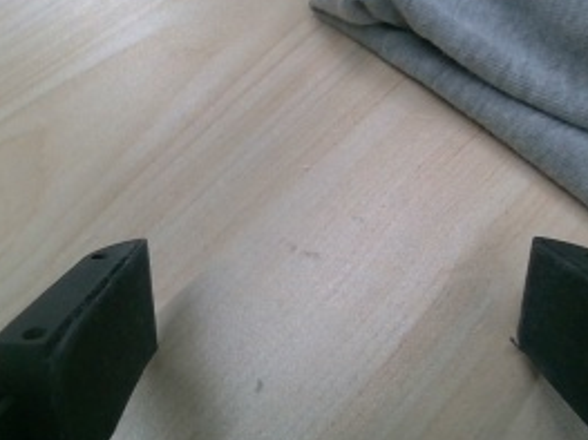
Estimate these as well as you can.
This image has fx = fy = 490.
**Question:** What is the distance between the camera and the point at (171, 103)? Answer in inches.
**Answer:** 5 inches.

**Question:** Does the gap between the lens and the point at (452, 195) exceed 3.5 inches? True or false?
**Answer:** True.

**Question:** For this photo, is the point at (439, 318) or the point at (146, 101) closer to the camera?
**Answer:** The point at (439, 318).

**Question:** I want to know how far the point at (338, 159) is from the camera. Answer in inches.
**Answer:** 5 inches.

